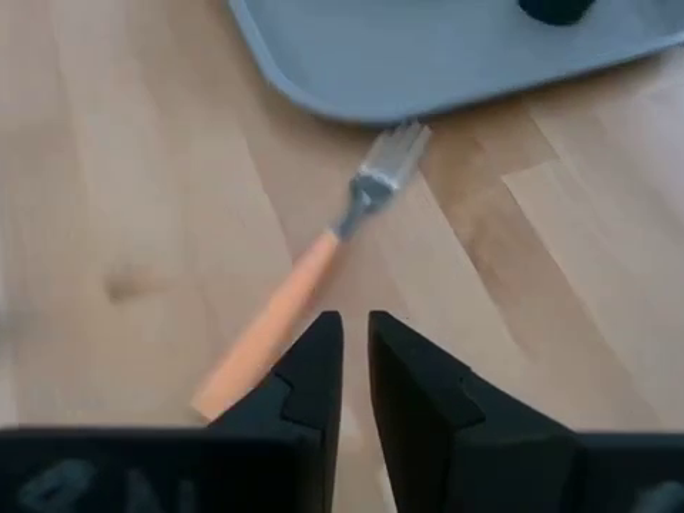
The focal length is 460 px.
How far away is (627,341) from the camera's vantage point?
0.255m

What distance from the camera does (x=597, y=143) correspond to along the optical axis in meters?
0.320

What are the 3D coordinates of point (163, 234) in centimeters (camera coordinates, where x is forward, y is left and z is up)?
(24.3, 9.6, 1.2)

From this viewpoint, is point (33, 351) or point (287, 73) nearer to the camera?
point (33, 351)

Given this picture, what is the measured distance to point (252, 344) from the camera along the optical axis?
0.213 metres

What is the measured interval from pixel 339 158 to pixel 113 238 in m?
0.138

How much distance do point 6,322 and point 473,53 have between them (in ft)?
1.115

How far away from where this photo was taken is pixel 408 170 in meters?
0.286

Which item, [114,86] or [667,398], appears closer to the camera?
[667,398]

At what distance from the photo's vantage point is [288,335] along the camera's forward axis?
22.4 cm

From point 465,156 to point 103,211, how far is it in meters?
0.219

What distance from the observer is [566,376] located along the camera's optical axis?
0.787 ft

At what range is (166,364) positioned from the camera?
21.3 centimetres

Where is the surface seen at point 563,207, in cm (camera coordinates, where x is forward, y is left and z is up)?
(29.1, -13.5, 3.0)

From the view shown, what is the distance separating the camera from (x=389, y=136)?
0.961 feet

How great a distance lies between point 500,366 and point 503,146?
0.148 m

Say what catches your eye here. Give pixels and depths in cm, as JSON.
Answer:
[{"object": "fork", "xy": [314, 275], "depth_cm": 23.5}]
